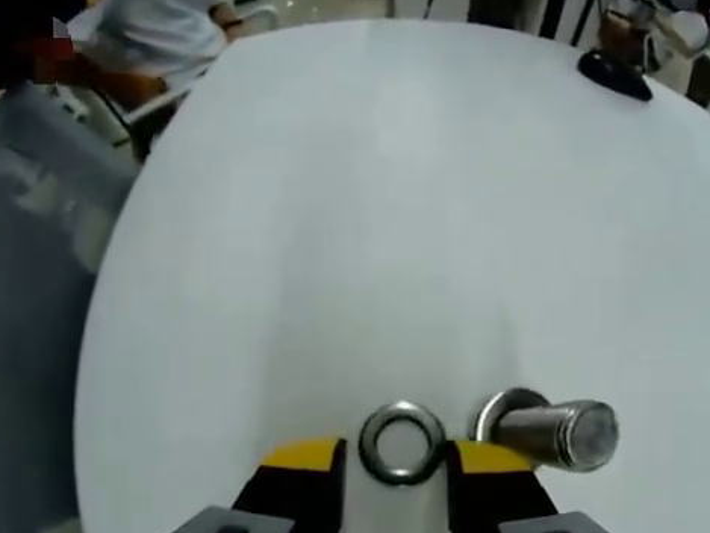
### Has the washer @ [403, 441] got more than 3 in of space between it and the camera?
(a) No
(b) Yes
(b)

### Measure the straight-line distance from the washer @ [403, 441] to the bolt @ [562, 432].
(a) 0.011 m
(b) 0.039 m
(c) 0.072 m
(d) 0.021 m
(c)

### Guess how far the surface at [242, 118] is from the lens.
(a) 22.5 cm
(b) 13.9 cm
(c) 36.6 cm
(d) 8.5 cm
(a)

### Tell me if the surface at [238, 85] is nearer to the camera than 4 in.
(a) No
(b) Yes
(a)

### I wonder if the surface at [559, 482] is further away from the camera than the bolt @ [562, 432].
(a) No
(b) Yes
(b)

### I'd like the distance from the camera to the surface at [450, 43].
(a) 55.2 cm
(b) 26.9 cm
(b)

